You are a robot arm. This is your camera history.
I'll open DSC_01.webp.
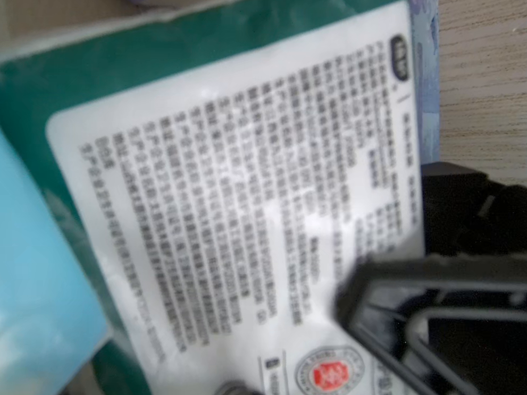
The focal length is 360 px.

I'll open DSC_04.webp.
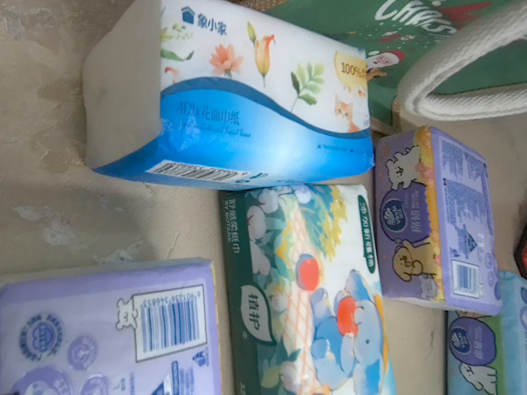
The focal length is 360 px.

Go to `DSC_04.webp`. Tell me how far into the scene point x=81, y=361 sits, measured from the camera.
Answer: Approximately 11.8 cm
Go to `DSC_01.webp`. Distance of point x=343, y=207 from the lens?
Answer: Approximately 8.1 cm
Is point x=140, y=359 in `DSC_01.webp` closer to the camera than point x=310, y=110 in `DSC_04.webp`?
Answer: Yes
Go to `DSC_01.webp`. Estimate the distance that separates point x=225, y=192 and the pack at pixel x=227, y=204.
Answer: Approximately 0.2 cm
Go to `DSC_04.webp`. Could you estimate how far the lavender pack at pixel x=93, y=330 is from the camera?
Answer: Approximately 12.2 cm
